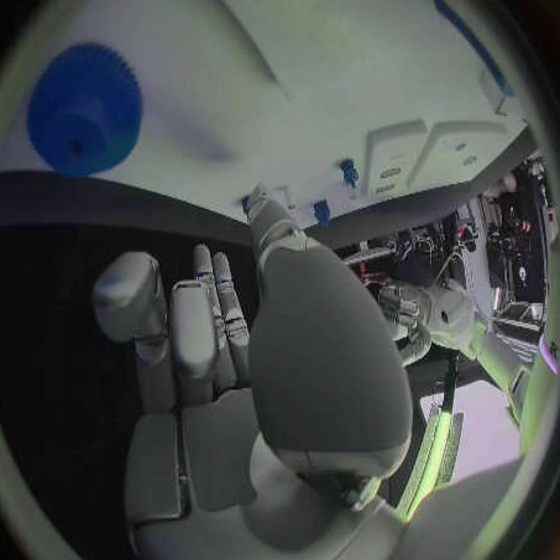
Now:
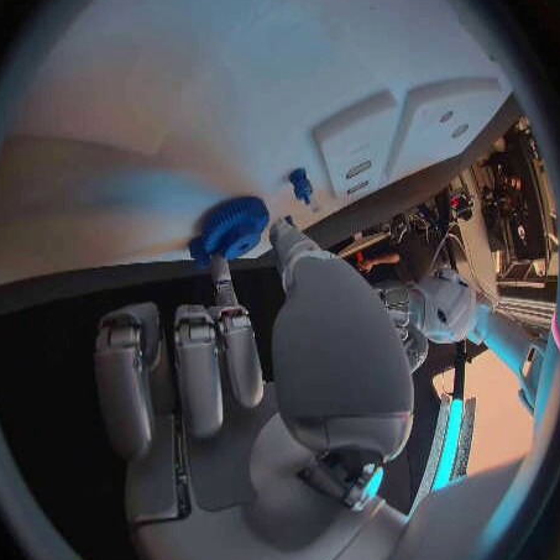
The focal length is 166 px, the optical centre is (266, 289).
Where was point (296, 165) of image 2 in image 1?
[348, 155]
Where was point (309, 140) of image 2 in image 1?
[363, 140]
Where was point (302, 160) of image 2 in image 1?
[354, 153]
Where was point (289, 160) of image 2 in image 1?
[345, 150]
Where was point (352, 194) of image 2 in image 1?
[380, 194]
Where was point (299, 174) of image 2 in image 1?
[349, 164]
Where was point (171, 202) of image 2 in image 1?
[255, 150]
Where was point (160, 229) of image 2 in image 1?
[230, 173]
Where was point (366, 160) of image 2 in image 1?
[397, 167]
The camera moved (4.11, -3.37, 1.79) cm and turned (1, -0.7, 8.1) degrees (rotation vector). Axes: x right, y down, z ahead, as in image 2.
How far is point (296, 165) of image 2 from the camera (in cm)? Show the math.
Match in image 1: (348, 155)
Lens distortion: too large to triangulate
Depth ≈ 10.4 cm
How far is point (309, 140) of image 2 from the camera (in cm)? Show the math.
Match in image 1: (363, 140)
Lens distortion: too large to triangulate
Depth ≈ 8.3 cm
